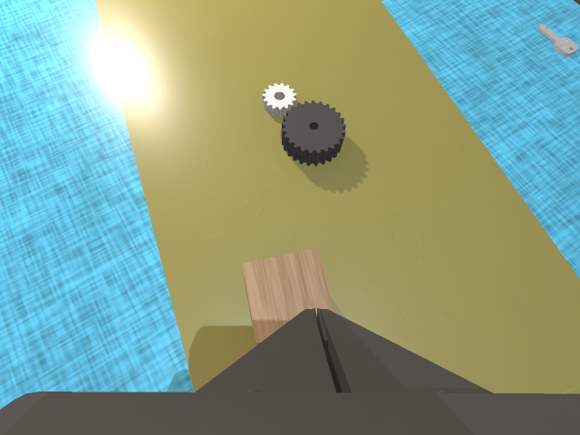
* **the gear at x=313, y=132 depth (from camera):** 26.7 centimeters
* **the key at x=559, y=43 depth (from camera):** 33.9 centimeters
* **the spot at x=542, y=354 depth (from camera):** 22.6 centimeters
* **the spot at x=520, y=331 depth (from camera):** 23.2 centimeters
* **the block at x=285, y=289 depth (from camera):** 19.4 centimeters
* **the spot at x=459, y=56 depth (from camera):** 33.2 centimeters
